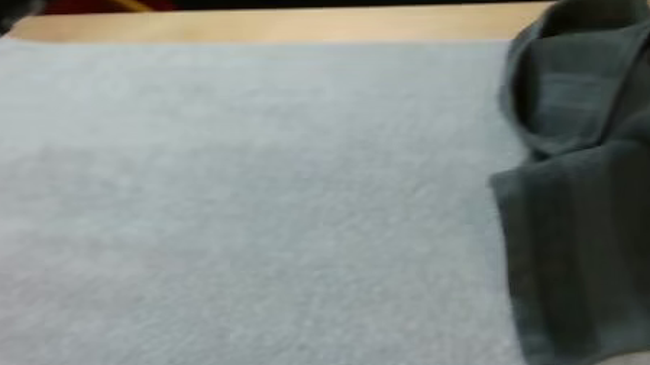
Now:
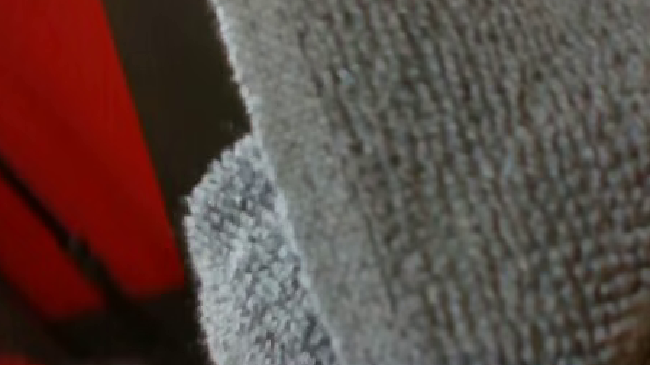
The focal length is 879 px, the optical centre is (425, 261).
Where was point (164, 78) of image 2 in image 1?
out of view
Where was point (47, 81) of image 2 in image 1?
out of view
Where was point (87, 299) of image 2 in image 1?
out of view
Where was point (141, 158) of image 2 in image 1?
out of view
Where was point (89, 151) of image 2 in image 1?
out of view
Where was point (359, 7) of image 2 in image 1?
out of view
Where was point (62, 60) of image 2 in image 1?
out of view
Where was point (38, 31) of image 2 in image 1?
out of view
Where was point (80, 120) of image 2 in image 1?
out of view
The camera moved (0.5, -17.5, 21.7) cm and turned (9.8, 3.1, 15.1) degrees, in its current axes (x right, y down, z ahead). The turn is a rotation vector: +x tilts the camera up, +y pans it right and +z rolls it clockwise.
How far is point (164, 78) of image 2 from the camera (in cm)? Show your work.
Same point in image 1: out of view, so can't triangulate
Depth: about 112.0 cm
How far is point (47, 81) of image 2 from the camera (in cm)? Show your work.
Same point in image 1: out of view, so can't triangulate
Depth: about 112.3 cm
